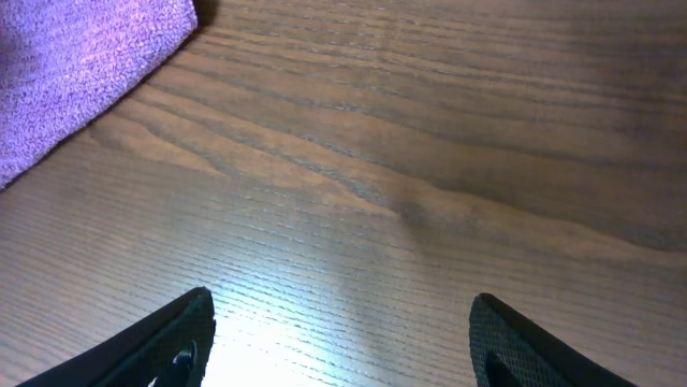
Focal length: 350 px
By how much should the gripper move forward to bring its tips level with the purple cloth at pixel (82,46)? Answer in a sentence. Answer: To be level with the purple cloth at pixel (82,46), the gripper must still advance 0.162 meters.
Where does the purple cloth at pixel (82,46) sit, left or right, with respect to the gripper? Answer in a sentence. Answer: To grasp the purple cloth at pixel (82,46), the jaws have to slide left.
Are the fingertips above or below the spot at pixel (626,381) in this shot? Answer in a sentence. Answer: In the shot, the fingertips are above the spot at pixel (626,381).
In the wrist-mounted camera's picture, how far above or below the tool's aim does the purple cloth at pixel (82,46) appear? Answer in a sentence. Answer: In the gripper's own frame, the purple cloth at pixel (82,46)'s up/down displacement from the approach line is 0.064 meters up.
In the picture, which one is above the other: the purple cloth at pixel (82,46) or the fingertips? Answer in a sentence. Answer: In the picture, the purple cloth at pixel (82,46) is above the fingertips.
